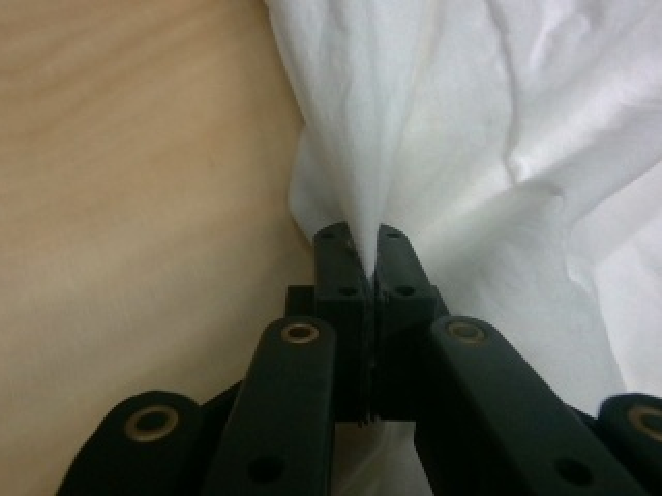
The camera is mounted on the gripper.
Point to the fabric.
(414, 135)
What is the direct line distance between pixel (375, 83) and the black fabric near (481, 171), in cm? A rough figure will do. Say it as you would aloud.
not in this picture
